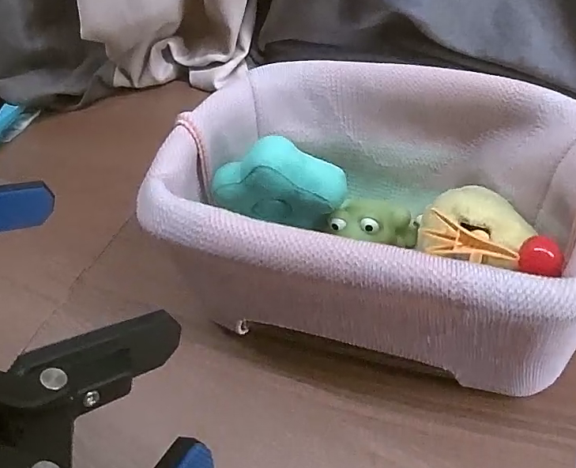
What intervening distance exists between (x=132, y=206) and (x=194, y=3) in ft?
0.89

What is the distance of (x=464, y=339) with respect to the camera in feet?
0.64

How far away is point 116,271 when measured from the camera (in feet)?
1.19

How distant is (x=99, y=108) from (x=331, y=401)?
0.53m

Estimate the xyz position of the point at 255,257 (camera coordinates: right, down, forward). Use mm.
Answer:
(-13, 9, 201)

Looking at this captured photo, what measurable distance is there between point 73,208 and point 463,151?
357 millimetres

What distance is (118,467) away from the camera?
242mm

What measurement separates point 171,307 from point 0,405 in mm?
233

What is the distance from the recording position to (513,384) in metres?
0.21

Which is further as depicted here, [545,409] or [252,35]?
[252,35]

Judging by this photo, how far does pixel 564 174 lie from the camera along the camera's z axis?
0.21 metres

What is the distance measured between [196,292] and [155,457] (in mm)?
95

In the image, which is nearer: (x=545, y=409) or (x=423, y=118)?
(x=545, y=409)

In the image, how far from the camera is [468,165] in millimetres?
280

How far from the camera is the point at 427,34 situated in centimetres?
42.9

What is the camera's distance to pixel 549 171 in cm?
23.0

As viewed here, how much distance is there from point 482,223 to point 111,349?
164 mm

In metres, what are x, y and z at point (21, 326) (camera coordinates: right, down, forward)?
(-0.216, 0.063, 0.341)

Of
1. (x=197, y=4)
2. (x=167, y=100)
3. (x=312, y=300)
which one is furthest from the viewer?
(x=167, y=100)

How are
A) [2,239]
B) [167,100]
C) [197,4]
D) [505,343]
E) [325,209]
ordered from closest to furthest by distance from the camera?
[505,343] < [325,209] < [2,239] < [197,4] < [167,100]

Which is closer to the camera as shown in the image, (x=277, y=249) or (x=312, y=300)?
(x=277, y=249)

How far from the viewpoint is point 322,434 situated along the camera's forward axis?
9.30 inches

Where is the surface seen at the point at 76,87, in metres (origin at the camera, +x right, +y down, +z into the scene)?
(-0.303, -0.208, 0.615)
